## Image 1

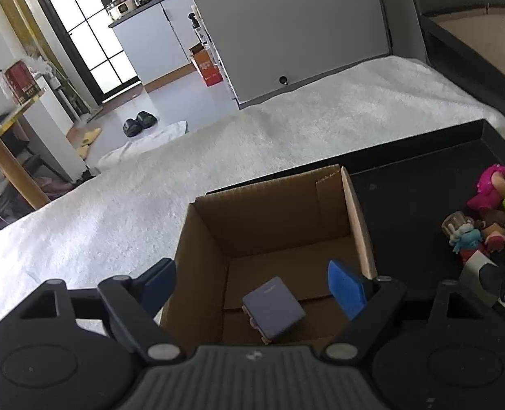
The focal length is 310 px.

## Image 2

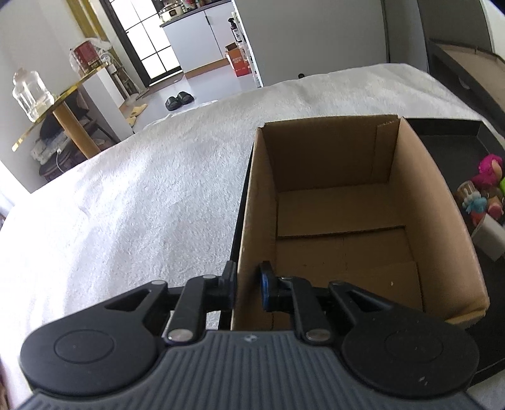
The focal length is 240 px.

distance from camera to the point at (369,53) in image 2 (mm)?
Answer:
Around 1078 mm.
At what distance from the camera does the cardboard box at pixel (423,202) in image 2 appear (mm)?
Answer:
I'd say 154 mm.
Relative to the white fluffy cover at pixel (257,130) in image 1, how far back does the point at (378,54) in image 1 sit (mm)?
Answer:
Roughly 843 mm.
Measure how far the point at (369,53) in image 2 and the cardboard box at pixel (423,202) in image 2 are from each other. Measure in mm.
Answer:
Just about 1471 mm.
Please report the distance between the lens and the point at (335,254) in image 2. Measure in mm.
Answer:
Estimated at 206 mm.
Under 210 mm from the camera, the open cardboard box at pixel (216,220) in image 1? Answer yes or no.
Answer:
No.
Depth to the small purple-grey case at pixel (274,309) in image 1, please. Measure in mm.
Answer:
Close to 225 mm.
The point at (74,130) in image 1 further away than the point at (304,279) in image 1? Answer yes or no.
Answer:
Yes.
